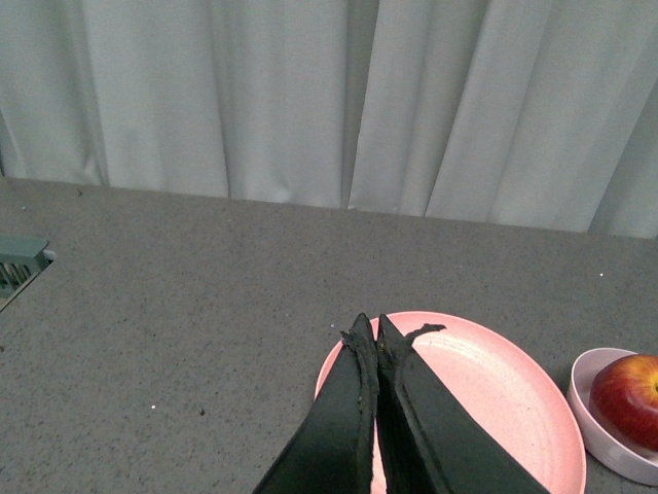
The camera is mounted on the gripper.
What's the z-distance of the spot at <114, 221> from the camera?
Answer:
60.9 centimeters
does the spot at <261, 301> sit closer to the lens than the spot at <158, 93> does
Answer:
yes
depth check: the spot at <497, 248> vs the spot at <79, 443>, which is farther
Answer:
the spot at <497, 248>
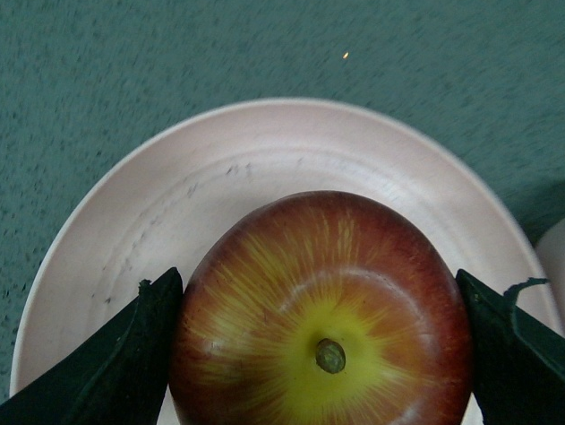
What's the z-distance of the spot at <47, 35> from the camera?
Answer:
20.7 centimeters
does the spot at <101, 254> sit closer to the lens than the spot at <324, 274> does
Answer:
no
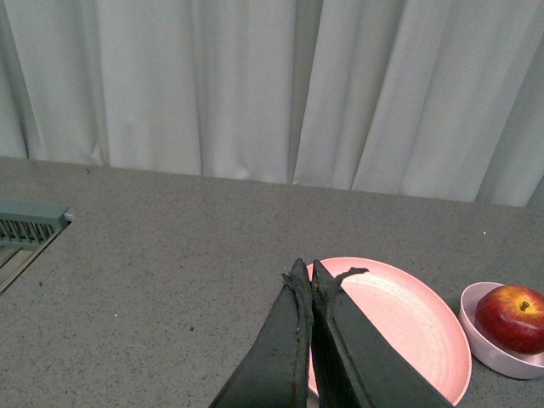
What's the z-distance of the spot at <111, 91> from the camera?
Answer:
65.8 centimeters
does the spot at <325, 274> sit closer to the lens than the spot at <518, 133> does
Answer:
yes
